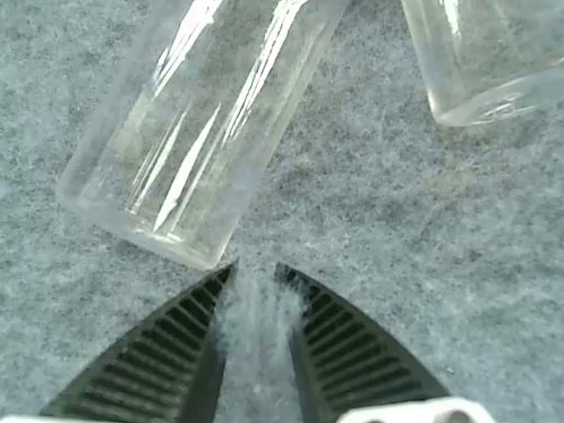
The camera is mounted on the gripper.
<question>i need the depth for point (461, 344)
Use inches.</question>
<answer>I'd estimate 5.4 in.</answer>
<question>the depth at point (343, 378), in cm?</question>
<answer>That's 9.3 cm.</answer>
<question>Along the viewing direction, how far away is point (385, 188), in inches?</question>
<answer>Its depth is about 5.6 in.</answer>
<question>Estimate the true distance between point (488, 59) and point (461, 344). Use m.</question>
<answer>I'd say 0.078 m.</answer>
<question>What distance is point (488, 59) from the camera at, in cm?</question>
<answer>It's 14.3 cm away.</answer>
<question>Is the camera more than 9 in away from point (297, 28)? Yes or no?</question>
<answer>no</answer>
